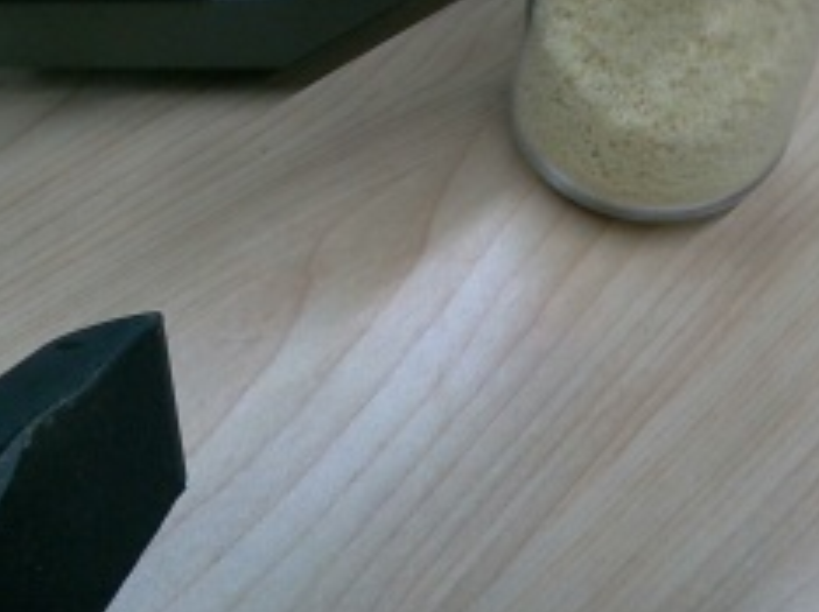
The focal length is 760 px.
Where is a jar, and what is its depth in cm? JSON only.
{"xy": [673, 1], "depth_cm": 10.4}
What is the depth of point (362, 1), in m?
0.142
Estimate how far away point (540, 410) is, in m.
0.109
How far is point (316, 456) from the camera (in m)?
0.104
